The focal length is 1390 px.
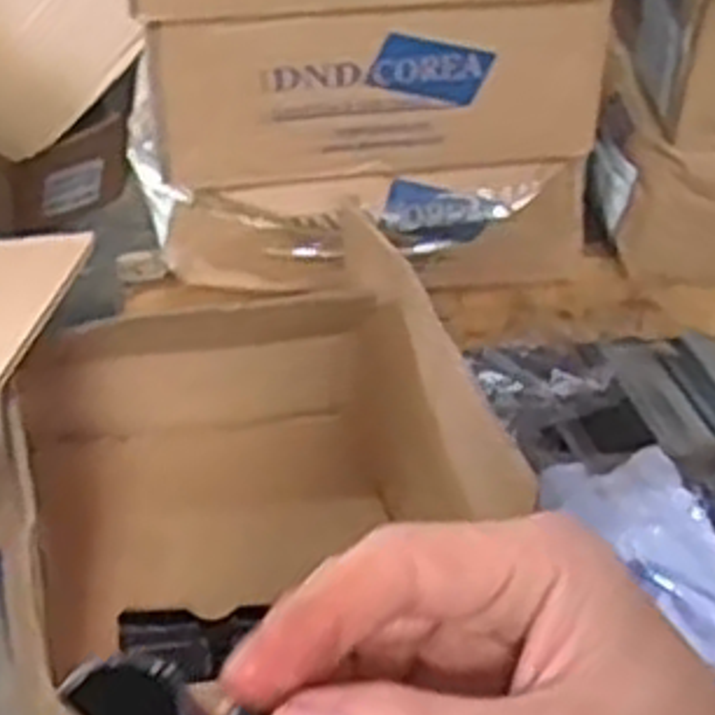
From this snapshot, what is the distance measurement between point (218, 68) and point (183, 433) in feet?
0.943

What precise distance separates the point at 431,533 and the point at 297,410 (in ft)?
2.417

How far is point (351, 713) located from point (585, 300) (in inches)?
35.17

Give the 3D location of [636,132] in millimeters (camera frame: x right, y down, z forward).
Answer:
(210, -170, 1052)

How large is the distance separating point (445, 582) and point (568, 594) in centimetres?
2.8

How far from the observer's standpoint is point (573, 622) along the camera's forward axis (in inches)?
12.33

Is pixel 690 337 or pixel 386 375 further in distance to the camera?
pixel 690 337

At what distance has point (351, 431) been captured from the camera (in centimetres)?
104.5

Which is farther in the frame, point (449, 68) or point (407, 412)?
point (407, 412)

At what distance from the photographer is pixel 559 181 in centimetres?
102.2

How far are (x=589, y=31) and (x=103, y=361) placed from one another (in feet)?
1.398

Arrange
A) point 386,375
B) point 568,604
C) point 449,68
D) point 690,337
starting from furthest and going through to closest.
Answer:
1. point 690,337
2. point 386,375
3. point 449,68
4. point 568,604

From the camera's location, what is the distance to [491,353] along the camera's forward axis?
42.30 inches

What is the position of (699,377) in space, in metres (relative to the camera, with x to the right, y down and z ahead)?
(0.278, 0.015, 1.161)

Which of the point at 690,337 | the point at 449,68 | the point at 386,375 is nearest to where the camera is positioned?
the point at 449,68

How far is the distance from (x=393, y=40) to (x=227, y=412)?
1.026 feet

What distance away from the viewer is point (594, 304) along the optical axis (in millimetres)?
1160

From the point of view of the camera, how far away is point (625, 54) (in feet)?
3.716

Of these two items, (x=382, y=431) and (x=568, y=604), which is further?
(x=382, y=431)

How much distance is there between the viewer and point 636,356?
114.2 centimetres

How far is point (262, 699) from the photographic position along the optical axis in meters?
0.292

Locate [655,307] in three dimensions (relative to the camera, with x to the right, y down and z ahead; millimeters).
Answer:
(248, -43, 1180)

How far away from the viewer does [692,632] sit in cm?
93.4
